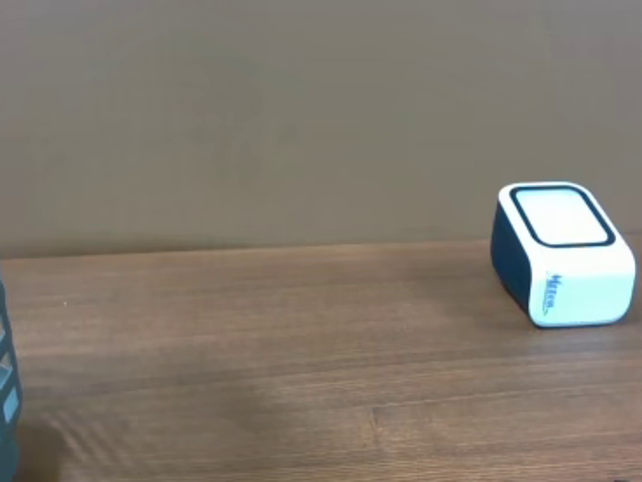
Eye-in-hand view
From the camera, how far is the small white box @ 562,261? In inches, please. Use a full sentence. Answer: The small white box @ 562,261 appears at a camera distance of 17.7 inches.
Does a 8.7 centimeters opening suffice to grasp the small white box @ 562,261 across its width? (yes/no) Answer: no
